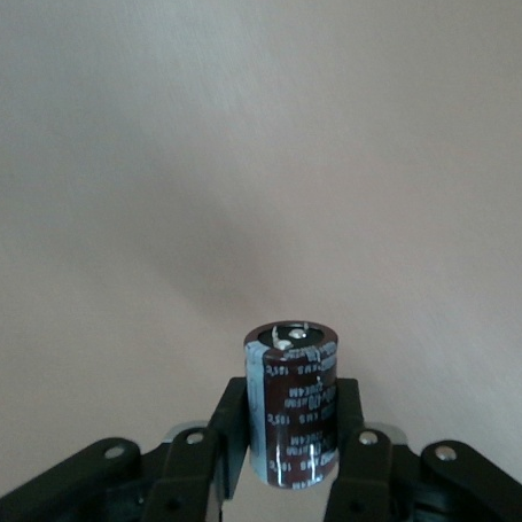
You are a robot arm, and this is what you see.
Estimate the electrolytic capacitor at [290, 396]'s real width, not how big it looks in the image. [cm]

2.7 centimetres

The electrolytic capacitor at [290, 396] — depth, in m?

0.131 metres

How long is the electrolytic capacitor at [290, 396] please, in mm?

52 millimetres

